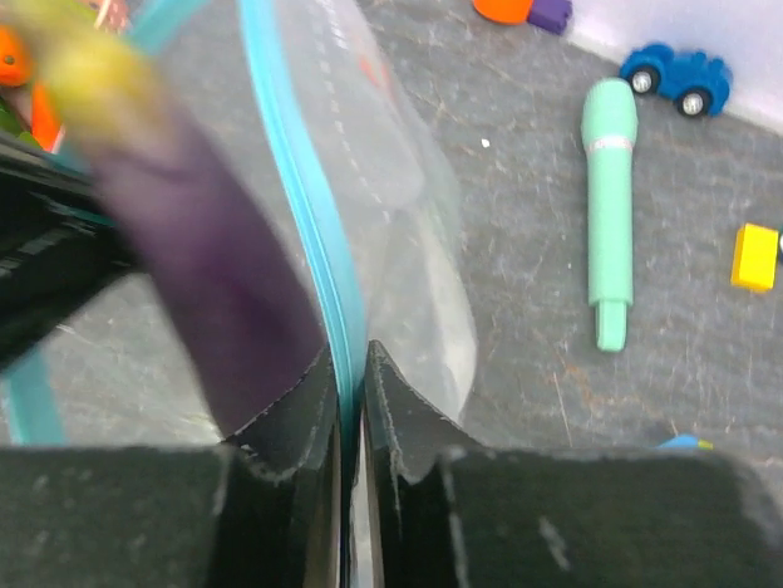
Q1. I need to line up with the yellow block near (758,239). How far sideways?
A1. Right: 32.3 cm.

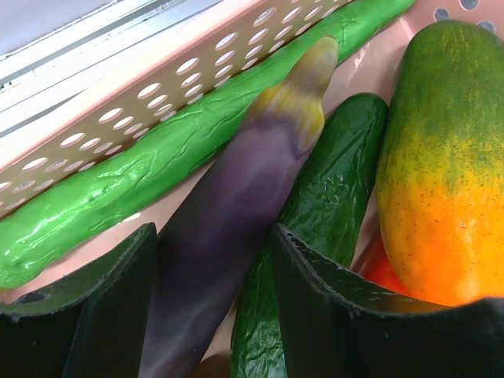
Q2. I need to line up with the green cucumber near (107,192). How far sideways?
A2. Left: 4.5 cm.

